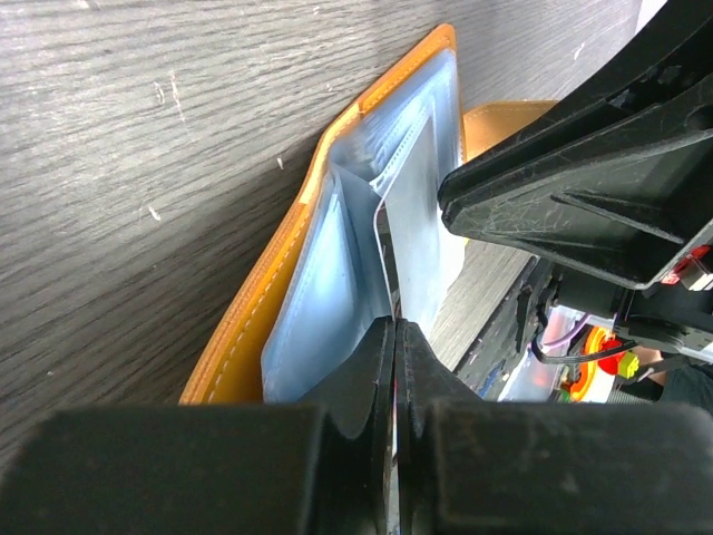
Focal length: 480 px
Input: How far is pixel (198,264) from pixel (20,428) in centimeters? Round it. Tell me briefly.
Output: About 4 centimetres, straight-line.
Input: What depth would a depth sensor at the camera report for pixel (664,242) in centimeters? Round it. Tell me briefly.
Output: About 16 centimetres from the camera.
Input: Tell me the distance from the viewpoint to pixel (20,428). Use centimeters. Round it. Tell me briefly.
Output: Approximately 9 centimetres.
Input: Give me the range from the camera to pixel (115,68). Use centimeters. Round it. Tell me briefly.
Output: Its depth is about 8 centimetres.
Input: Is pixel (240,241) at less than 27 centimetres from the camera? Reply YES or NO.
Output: YES
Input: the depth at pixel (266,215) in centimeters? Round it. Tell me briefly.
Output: Looks like 12 centimetres.
